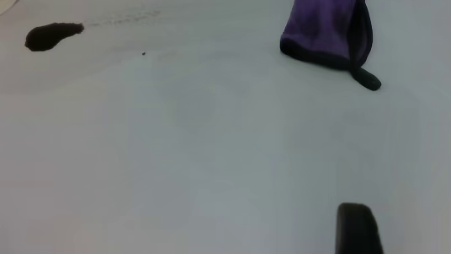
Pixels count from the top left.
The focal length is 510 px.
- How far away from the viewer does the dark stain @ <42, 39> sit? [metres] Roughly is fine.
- 0.62 m
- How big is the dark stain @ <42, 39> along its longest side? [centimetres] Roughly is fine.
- 7 cm
